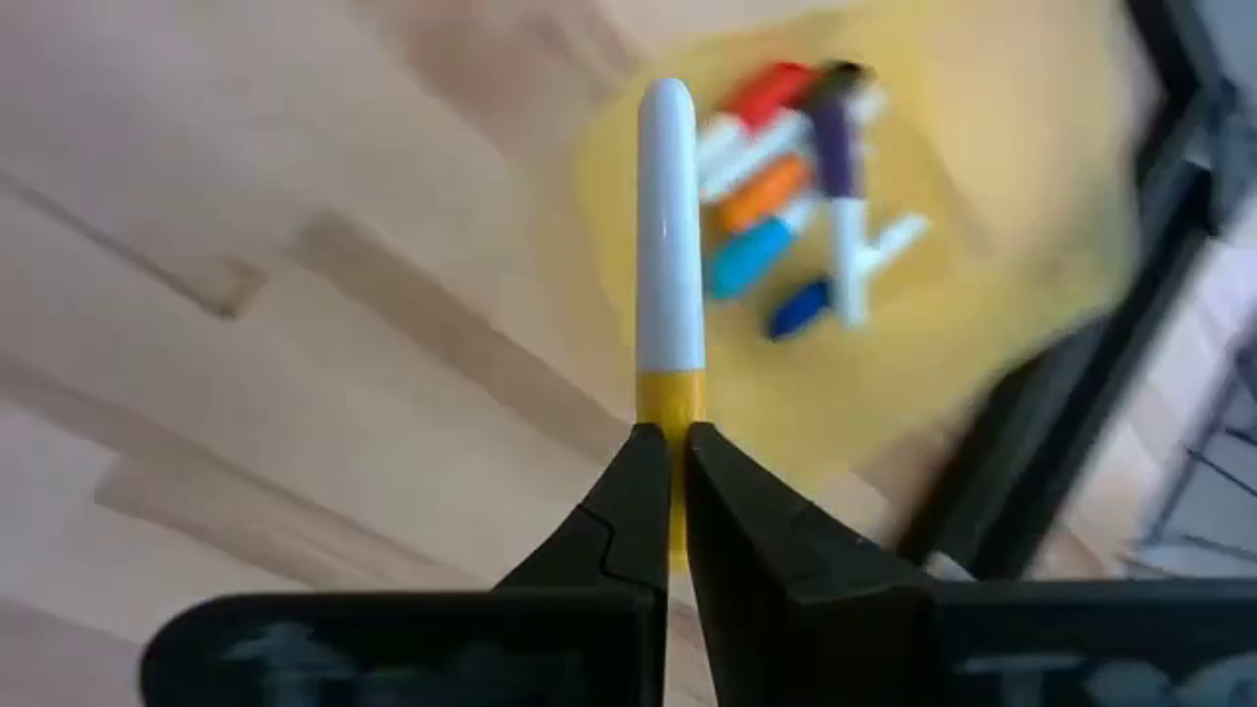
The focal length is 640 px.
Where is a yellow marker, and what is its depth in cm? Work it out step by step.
Location: (670, 350)
Opposite edges: (637, 324), (702, 324)
Span in pixels = 702 - 637 = 65 px
Actual span ≈ 1.1 cm
Depth = focal length * actual span / span in pixels = 640 * 1.1 / 65 = 10.8 cm
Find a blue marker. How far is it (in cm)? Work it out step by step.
Location: (810, 301)
Opposite edges: (769, 337), (831, 283)
Span in pixels = sqrt((831 - 769)^2 + (337 - 283)^2) = 82 px
Actual span ≈ 3.2 cm
Depth = focal length * actual span / span in pixels = 640 * 3.2 / 82 = 25.0 cm
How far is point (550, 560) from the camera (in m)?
0.06
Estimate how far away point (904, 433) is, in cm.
29.7
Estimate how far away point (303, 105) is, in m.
0.18
